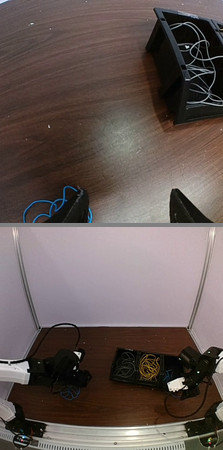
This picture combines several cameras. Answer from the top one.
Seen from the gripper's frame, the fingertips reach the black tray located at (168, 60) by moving 6 cm right, 7 cm up and 17 cm forward.
